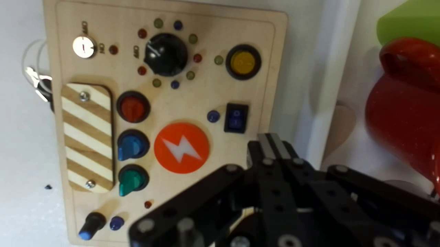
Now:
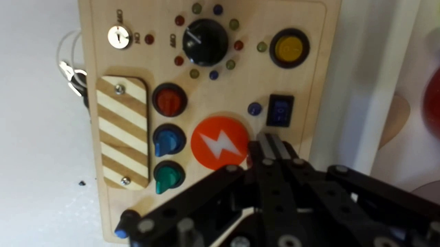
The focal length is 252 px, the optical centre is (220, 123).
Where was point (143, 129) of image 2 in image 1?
[108, 134]
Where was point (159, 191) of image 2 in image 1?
[122, 194]
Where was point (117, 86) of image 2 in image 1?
[82, 93]
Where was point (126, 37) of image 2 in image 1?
[91, 47]
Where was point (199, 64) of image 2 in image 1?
[161, 74]
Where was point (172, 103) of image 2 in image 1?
[135, 110]
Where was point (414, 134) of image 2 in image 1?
[358, 140]
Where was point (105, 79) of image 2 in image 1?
[69, 86]
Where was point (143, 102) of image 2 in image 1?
[107, 108]
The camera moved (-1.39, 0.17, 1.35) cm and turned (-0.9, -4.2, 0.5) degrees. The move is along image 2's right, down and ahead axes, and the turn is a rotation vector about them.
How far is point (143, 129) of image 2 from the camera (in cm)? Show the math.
Match in image 1: (108, 134)
Lens distortion: small
Without the rotation = (108, 134) rotated by (0.9, 4.2, -0.5) degrees = (130, 131)
Shift in x = 130 - 143 = -13 px
Pixels from centre = 130 - 220 = -90 px
Depth = (focal length · move right - pixels from centre · move ahead) / shift = (252 · (-1.39) - (-90) · 1.35) / (-13) = (-350.28 - (-121.5)) / (-13) = -228.78 / (-13) = 17.6 cm
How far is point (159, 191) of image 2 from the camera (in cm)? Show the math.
Match in image 1: (122, 194)
Lens distortion: small
Without the rotation = (122, 194) rotated by (0.9, 4.2, -0.5) degrees = (144, 189)
Shift in x = 144 - 159 = -15 px
Pixels from centre = 144 - 220 = -76 px
Depth = (focal length · move right - pixels from centre · move ahead) / shift = (252 · (-1.39) - (-76) · 1.35) / (-15) = (-350.28 - (-102.6)) / (-15) = -247.68 / (-15) = 16.5 cm
